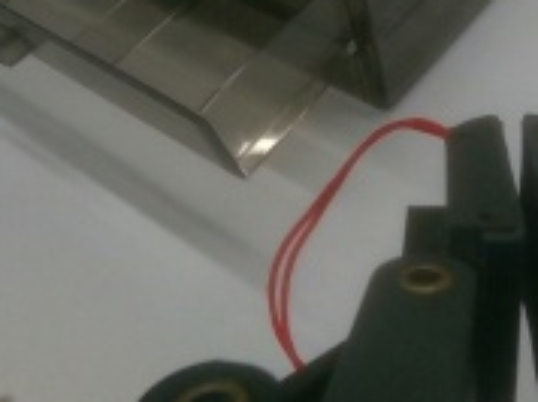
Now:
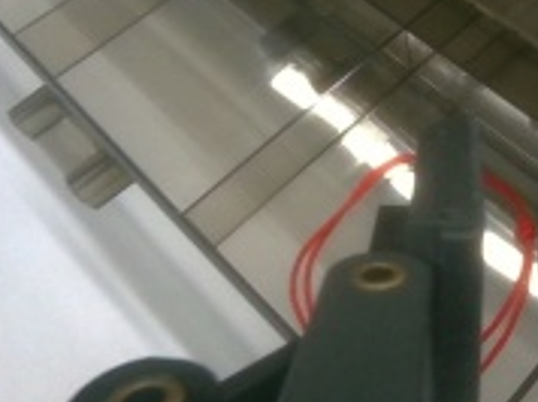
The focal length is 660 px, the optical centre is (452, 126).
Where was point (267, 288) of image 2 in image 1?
[144, 136]
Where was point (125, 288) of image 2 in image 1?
[47, 153]
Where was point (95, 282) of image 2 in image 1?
[26, 153]
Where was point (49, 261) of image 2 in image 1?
out of view
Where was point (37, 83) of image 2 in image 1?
out of view
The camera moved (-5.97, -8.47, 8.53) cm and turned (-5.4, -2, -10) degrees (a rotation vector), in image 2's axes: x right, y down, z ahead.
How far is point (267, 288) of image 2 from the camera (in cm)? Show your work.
Match in image 1: (144, 136)
Lens distortion: small
Corrected for the turn = (144, 136) rotated by (5.4, 2, 10) degrees = (178, 23)
Shift in y = 23 - 288 = -265 px
Pixels from centre = 23 - 126 = -103 px
Depth = (focal length * move down - pixels from centre * move ahead) / shift = (660 * (-8.47) - (-103) * 8.53) / (-265) = (-5590.2 - (-878.59)) / (-265) = -4711.61 / (-265) = 17.8 cm
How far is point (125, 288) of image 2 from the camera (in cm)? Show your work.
Match in image 1: (47, 153)
Lens distortion: small
Corrected for the turn = (47, 153) rotated by (5.4, 2, 10) degrees = (83, 23)
Shift in y = 23 - 288 = -265 px
Pixels from centre = 23 - 126 = -103 px
Depth = (focal length * move down - pixels from centre * move ahead) / shift = (660 * (-8.47) - (-103) * 8.53) / (-265) = (-5590.2 - (-878.59)) / (-265) = -4711.61 / (-265) = 17.8 cm
